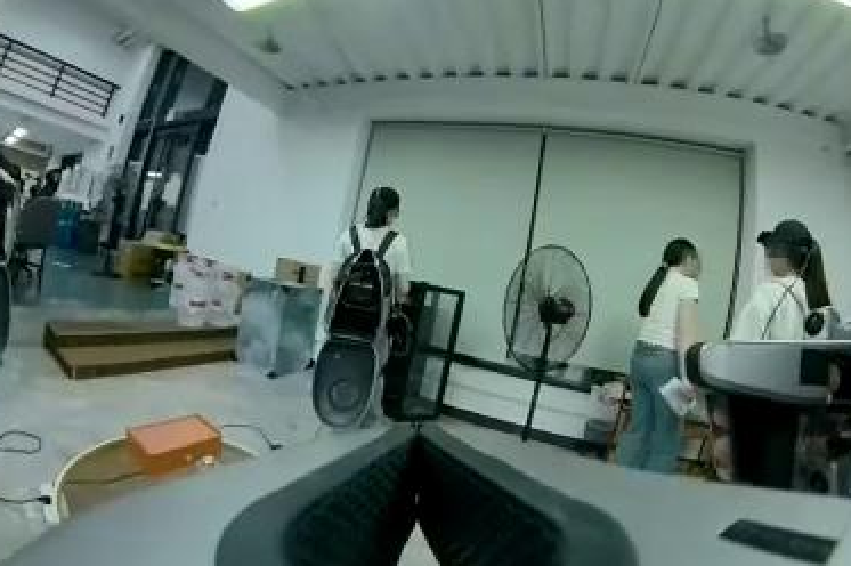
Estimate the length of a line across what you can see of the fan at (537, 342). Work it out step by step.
Real size ≈ 45.9 cm
Edge pixels: (507, 342), (580, 342)
Size in the image = 580 - 507 = 73 px
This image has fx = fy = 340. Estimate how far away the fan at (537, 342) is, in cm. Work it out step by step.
Distance from the camera = focal length · real size / size in the image = 340 · 45.9 / 73 = 213.8 cm
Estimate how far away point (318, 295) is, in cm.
319.1
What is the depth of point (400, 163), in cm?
341.1
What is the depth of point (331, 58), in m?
2.993
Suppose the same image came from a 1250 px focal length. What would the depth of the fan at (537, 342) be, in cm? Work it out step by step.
Distance from the camera = focal length · real size / size in the image = 1250 · 45.9 / 73 = 786.0 cm
